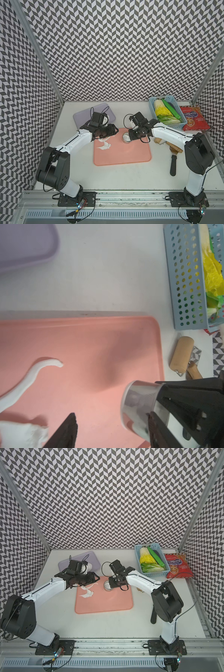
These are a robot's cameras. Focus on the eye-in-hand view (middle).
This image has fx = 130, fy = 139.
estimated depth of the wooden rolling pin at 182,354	35.5 cm
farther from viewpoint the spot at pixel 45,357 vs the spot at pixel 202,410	The spot at pixel 45,357
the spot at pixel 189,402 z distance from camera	14.9 cm
